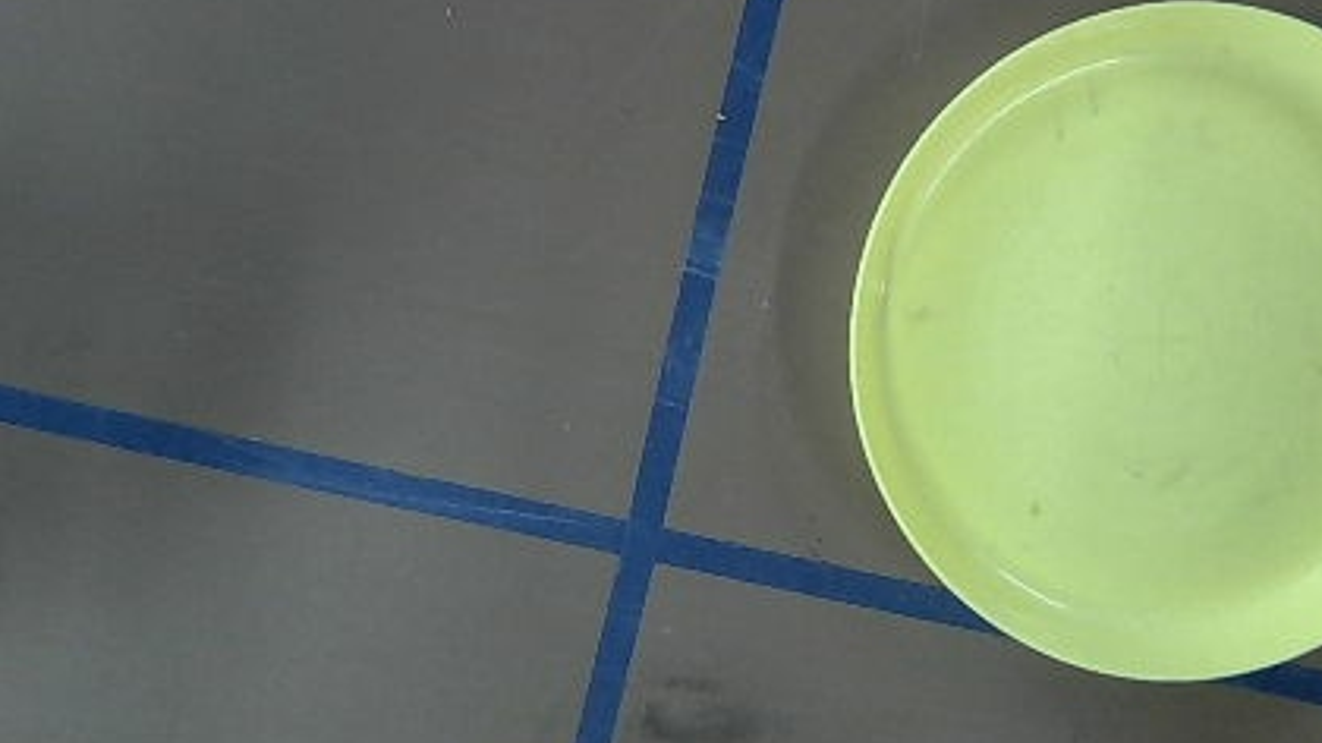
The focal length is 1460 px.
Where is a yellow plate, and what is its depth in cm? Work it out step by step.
Location: (1181, 313)
Opposite edges: (1181, 4), (1181, 678)
Size in the image = 678 - 4 = 674 px
True size ≈ 18.4 cm
Depth = focal length * true size / size in the image = 1460 * 18.4 / 674 = 39.9 cm
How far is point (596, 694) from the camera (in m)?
0.406
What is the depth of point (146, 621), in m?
0.397
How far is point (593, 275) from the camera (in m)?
0.399
